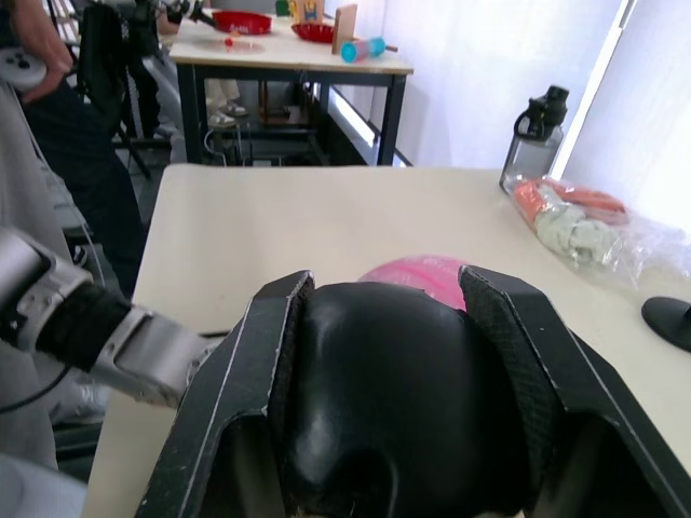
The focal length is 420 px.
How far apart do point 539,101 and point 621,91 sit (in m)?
0.208

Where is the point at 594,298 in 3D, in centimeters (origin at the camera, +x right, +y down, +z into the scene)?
(34.6, 5.8, 57.8)

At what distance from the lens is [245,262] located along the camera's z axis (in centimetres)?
56.7

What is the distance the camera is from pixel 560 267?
63.4 cm

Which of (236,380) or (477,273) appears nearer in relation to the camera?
(236,380)

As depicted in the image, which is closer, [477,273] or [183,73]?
[477,273]

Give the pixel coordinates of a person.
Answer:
(42, 128)

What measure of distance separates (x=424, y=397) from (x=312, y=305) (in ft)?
0.095

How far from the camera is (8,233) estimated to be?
0.989ft

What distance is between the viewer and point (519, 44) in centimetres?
107.2

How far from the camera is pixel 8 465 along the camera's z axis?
38.8 centimetres

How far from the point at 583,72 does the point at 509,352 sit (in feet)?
3.402

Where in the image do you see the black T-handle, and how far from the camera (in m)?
(401,410), 0.064 m

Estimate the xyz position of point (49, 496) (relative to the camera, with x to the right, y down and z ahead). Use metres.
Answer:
(-0.288, 0.233, 0.400)

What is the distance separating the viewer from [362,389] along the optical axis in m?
0.067

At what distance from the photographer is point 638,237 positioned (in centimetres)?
59.5

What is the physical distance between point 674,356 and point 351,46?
1.332 meters

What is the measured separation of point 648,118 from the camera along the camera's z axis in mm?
760

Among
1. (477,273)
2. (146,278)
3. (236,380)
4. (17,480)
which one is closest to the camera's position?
(236,380)
